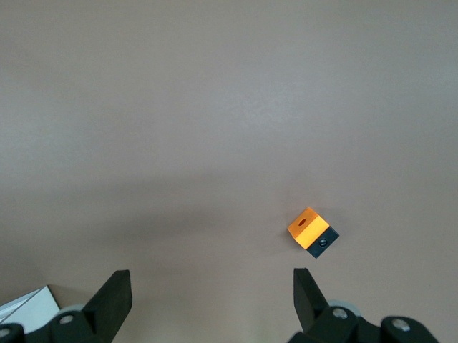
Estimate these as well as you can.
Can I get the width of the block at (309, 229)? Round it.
roughly 4 inches
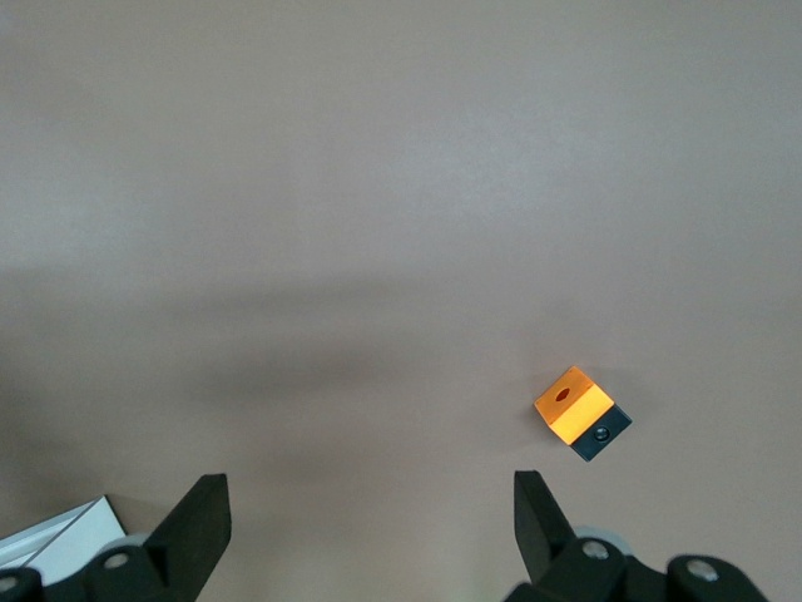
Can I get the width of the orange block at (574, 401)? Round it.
roughly 3 inches
